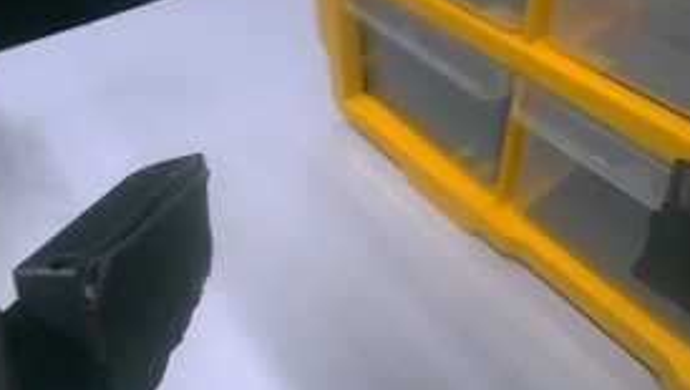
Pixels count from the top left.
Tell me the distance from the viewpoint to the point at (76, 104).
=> Roughly 0.401 meters.
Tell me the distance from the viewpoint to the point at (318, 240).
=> Roughly 0.300 meters.
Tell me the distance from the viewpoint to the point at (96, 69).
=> Roughly 0.430 meters.
